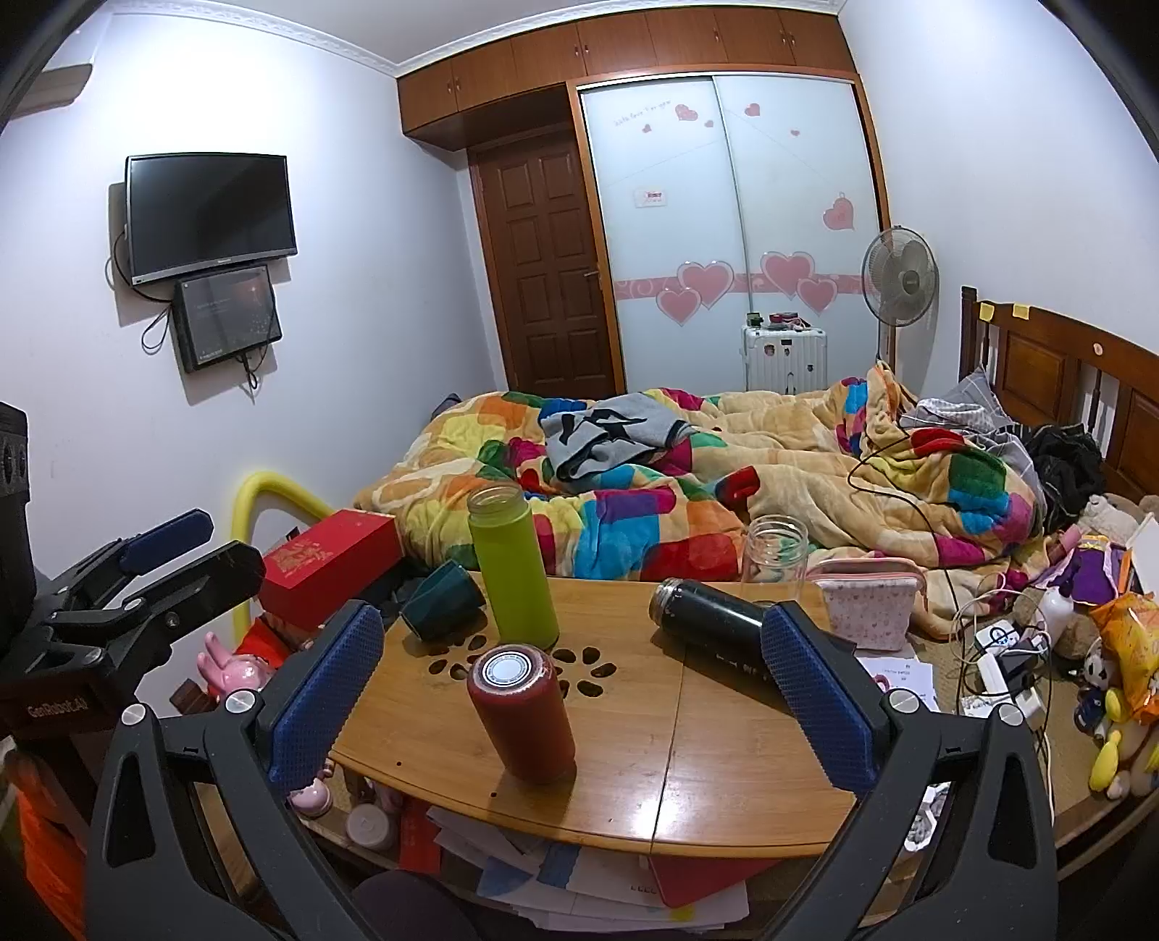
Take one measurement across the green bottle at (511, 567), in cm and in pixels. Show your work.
Actual size ≈ 5.9 cm
Endpoints: (483, 574), (542, 560)
Size in the image = √((542 - 483)² + (574 - 560)²) = 61 px
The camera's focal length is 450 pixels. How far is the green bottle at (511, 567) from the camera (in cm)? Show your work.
Distance = focal length × actual size / size in the image = 450 × 5.9 / 61 = 43.5 cm
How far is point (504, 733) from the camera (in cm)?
26.9
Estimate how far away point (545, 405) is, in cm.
134.6
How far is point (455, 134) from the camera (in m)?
2.135
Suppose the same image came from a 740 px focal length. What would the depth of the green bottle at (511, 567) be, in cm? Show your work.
Distance = focal length × actual size / size in the image = 740 × 5.9 / 61 = 71.6 cm
